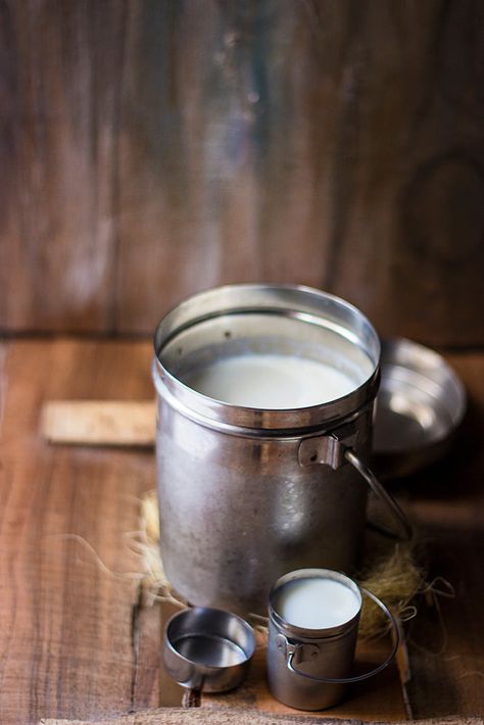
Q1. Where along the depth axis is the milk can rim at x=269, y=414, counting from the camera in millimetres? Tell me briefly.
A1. Estimated at 906 mm.

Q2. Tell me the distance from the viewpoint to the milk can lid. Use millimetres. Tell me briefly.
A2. It's 1203 mm away.

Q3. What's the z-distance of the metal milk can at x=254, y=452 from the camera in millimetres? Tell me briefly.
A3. Estimated at 920 mm.

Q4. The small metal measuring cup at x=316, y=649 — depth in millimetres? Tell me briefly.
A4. It's about 908 mm away.

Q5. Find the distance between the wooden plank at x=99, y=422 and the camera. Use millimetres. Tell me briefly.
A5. Around 1149 mm.

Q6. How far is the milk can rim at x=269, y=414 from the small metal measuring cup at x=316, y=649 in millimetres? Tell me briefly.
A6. About 134 mm apart.

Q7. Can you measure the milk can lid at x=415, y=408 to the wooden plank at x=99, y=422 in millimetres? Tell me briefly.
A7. Around 235 mm.

